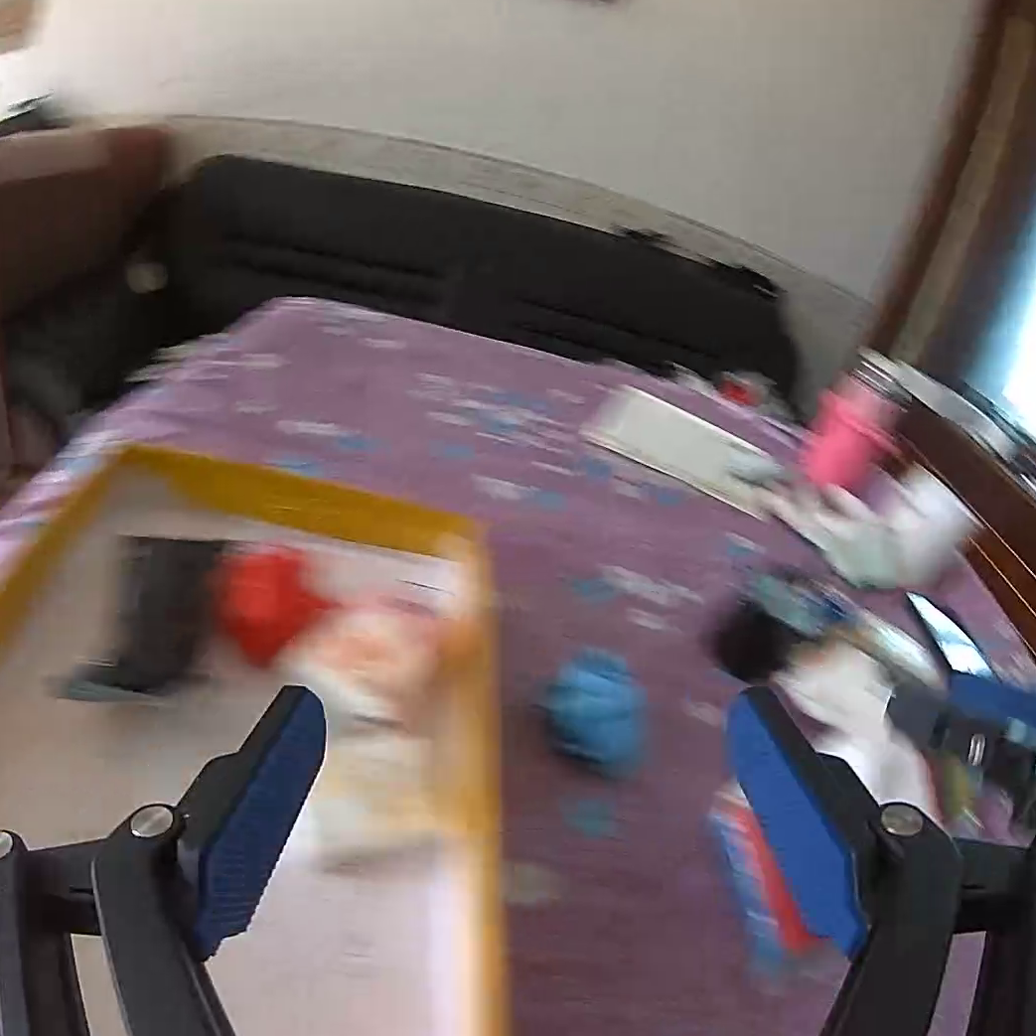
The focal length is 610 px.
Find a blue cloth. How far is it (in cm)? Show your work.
Position in the image: (593, 704)
Endpoints: (577, 759), (624, 662)
Size in pixels = √((624 − 577)² + (759 − 662)²) = 108 px
True size ≈ 5.2 cm
Distance from the camera = focal length × true size ÷ size in pixels = 610 × 5.2 ÷ 108 = 29.4 cm
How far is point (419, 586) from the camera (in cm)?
34.6
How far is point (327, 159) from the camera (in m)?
1.463
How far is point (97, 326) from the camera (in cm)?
104.6
